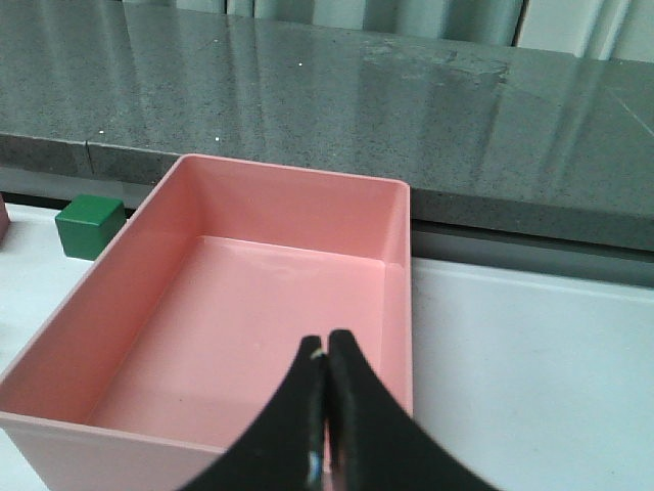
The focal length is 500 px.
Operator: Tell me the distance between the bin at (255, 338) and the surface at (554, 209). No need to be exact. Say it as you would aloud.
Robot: Thirty-two centimetres
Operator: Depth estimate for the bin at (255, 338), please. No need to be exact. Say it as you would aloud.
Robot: Forty-five centimetres
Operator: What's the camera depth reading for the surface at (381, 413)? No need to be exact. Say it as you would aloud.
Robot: Eight centimetres
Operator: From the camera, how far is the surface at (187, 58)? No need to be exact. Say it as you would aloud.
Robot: Eighty centimetres
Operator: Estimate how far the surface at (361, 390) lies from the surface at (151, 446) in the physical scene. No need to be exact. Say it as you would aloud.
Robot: Twenty-two centimetres
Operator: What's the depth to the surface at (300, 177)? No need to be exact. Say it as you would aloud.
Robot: Fifty-one centimetres
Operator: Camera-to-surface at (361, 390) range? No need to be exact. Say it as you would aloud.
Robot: Nine centimetres
